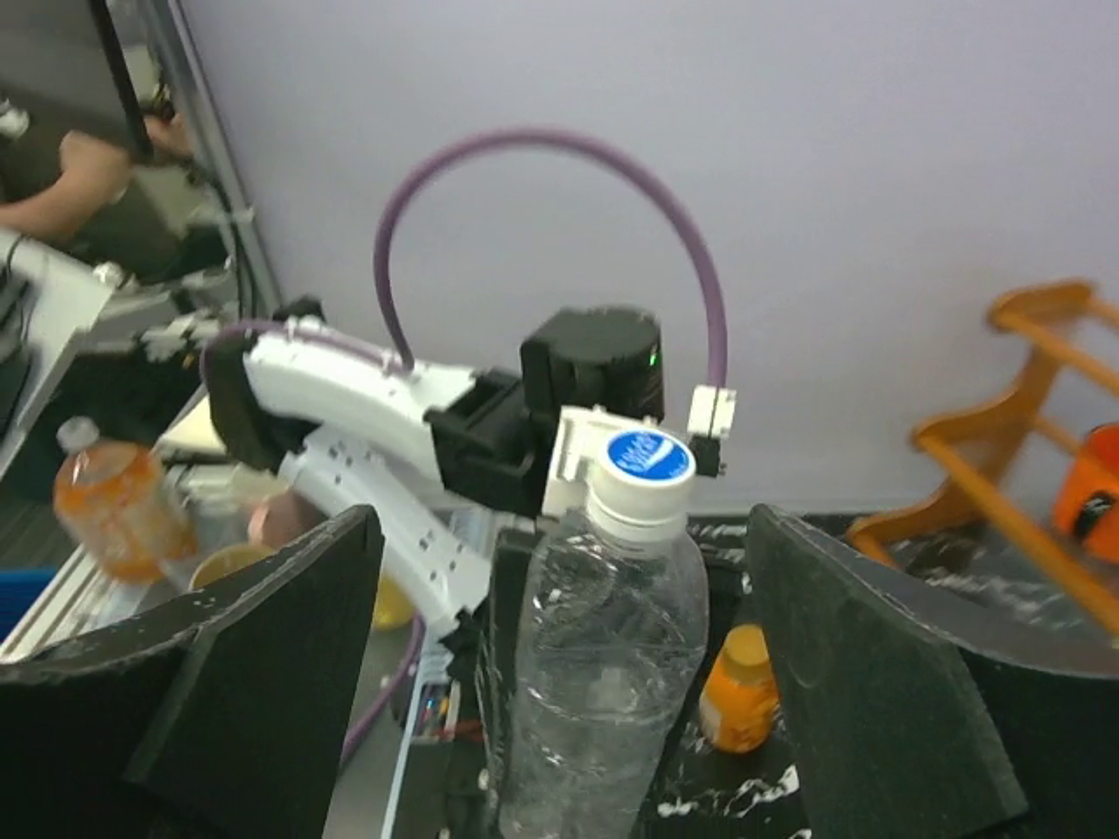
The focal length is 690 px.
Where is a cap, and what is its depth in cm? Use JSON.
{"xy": [639, 485], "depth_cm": 18.7}
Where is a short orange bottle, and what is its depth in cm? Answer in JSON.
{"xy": [740, 694], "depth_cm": 55.9}
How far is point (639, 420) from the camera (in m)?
0.339
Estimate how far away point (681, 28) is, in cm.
58.1
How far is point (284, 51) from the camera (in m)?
0.602
